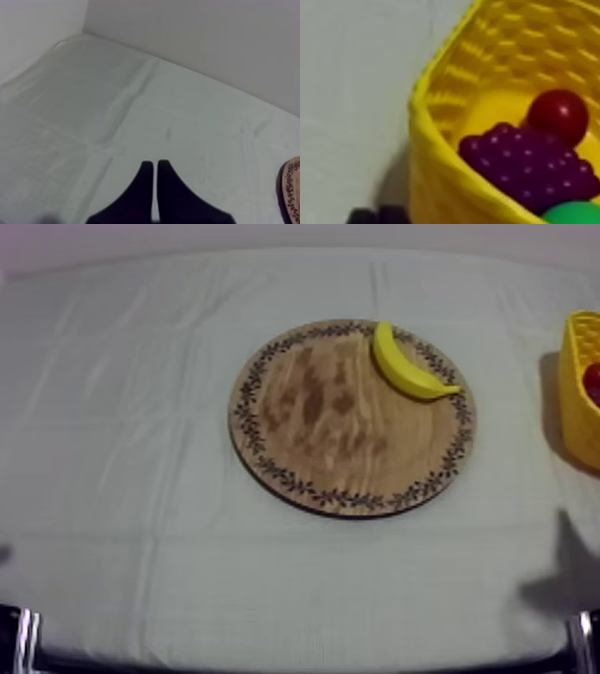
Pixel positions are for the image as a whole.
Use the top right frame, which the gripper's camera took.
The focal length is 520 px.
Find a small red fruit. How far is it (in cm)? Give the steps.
Location: (557, 116)
Edge pixels: (533, 100), (587, 127)
Span in the image = sqrt((587 - 533)^2 + (127 - 100)^2) = 60 px
True span ≈ 4.4 cm
Distance = focal length * true span / span in the image = 520 * 4.4 / 60 = 38.1 cm
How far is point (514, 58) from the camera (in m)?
0.387
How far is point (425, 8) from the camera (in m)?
0.465
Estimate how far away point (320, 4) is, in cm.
43.6
